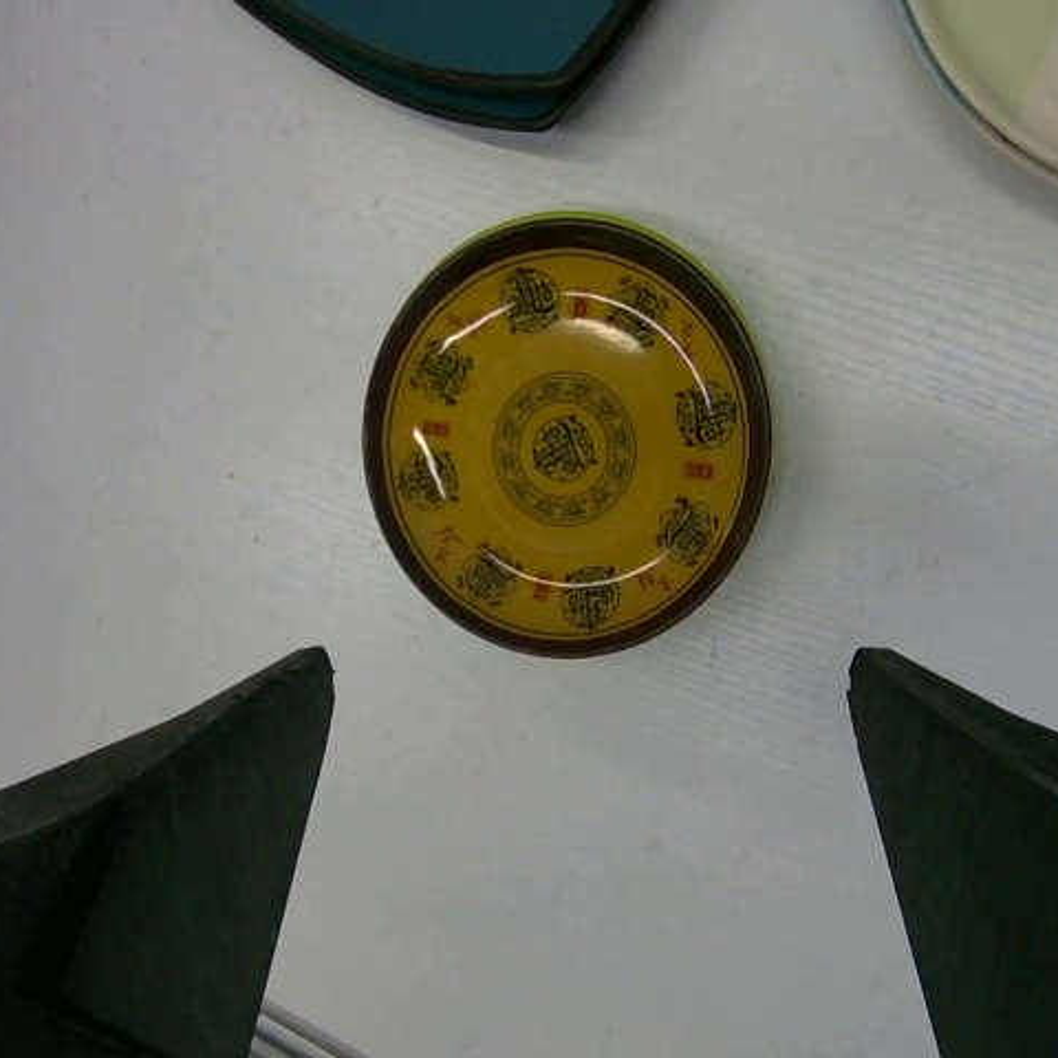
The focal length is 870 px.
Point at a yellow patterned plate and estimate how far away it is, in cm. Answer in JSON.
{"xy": [569, 435], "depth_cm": 30.8}
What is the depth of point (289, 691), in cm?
12.9
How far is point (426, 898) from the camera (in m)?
0.37
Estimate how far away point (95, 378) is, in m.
0.39
